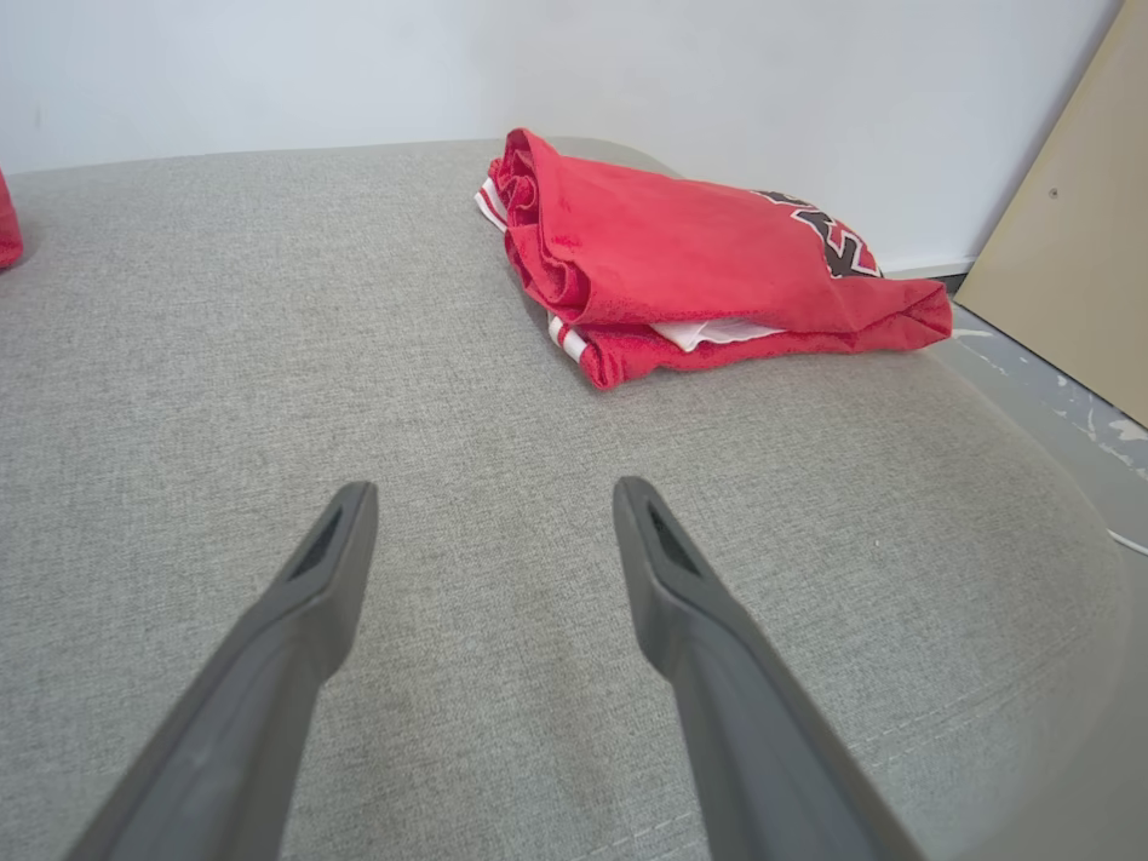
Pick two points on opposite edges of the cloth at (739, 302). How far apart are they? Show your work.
Actual span ≈ 20.1 cm
Endpoints: (506, 245), (918, 347)
Span in the image = √((918 - 506)² + (347 - 245)²) = 424 px
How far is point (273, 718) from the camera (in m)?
0.068
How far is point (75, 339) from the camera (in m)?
0.225
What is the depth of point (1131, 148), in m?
0.700
